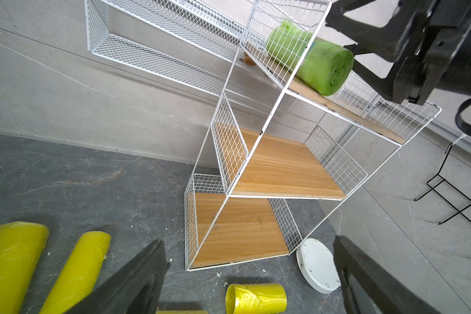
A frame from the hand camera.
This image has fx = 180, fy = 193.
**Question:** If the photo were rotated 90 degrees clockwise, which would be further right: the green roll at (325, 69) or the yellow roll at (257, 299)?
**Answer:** the green roll

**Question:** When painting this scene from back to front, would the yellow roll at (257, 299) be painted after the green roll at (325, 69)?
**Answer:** no

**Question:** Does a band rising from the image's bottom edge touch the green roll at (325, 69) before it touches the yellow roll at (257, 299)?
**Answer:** no

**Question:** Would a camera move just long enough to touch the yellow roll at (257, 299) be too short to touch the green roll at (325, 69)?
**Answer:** no

